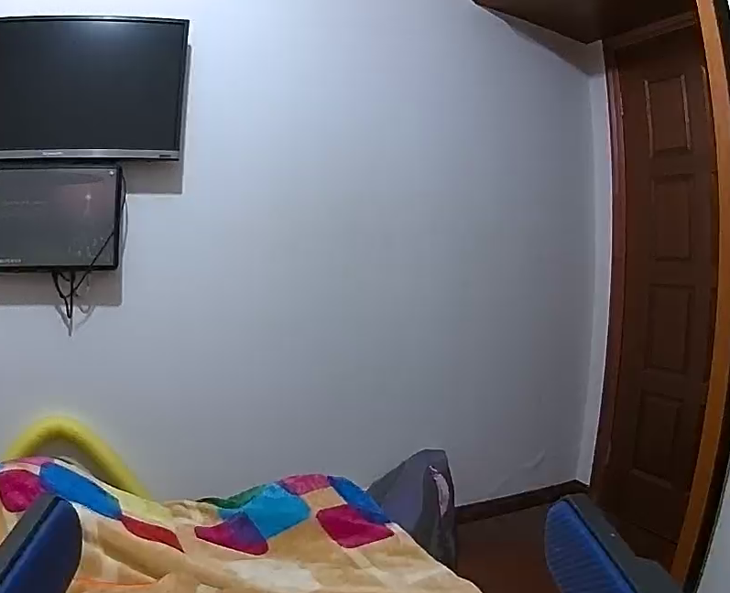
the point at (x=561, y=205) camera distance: 7.2 feet
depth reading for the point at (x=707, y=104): 5.6 feet
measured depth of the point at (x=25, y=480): 2.3 feet
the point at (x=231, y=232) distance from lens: 5.3 feet
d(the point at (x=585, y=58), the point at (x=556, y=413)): 5.1 feet
